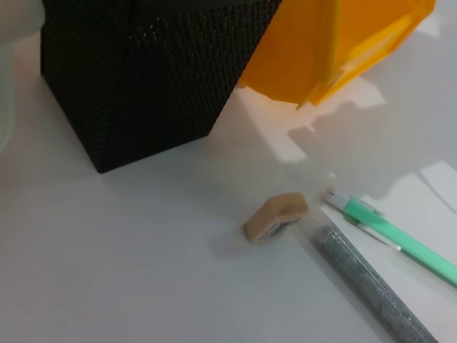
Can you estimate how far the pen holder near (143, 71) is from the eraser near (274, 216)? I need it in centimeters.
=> 9.2 centimeters
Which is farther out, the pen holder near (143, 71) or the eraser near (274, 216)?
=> The eraser
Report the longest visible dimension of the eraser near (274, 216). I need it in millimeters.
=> 39 millimeters
